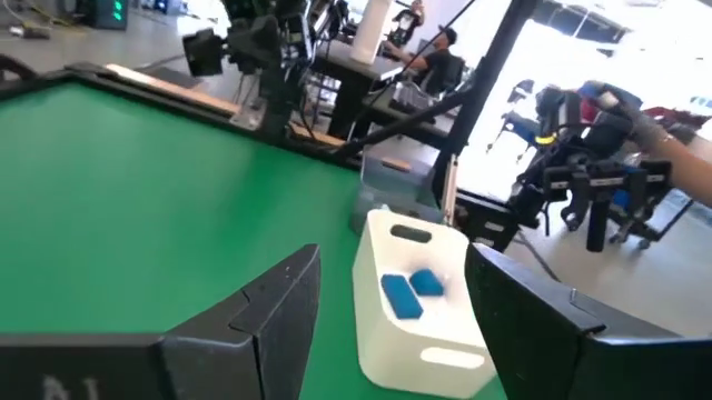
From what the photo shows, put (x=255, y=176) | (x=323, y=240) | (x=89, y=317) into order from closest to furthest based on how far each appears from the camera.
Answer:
(x=89, y=317), (x=323, y=240), (x=255, y=176)

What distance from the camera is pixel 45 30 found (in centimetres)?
317.7

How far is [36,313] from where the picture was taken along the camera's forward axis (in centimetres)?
27.8

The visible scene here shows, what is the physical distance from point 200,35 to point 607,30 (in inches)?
172.19

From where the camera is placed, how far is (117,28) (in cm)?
414.2

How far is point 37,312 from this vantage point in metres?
0.279

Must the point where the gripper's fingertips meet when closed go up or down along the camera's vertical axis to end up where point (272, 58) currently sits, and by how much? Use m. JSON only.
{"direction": "up", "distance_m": 0.206}

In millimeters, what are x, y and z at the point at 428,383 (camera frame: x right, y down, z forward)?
(64, 166, 329)

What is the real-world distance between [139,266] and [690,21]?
4832 millimetres

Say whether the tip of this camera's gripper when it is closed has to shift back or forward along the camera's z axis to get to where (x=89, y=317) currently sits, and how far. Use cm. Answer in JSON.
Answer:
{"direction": "forward", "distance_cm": 18.1}

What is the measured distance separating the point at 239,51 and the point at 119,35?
4.540 m

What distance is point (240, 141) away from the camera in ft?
2.263

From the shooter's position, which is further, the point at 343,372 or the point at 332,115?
the point at 332,115

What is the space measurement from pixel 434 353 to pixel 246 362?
287 millimetres

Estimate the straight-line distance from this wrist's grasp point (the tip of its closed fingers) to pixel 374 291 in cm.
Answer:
23.9

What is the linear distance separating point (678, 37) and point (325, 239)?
4560 mm

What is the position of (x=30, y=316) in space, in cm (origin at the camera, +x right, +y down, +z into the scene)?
(-25.3, 8.7, 27.5)

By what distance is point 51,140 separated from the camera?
18.75 inches

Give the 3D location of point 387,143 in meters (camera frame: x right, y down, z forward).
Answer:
(0.061, -0.128, 0.771)

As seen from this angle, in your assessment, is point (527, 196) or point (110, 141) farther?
point (527, 196)

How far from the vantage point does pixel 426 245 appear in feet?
1.523

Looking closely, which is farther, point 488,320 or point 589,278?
point 589,278

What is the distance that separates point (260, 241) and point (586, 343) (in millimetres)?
432

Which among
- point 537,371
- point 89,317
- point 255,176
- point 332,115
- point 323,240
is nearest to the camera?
point 537,371

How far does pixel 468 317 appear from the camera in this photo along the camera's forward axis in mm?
415

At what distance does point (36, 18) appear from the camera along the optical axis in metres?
3.336

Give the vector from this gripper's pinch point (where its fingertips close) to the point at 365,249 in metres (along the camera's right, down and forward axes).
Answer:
(-0.003, 0.033, 0.302)
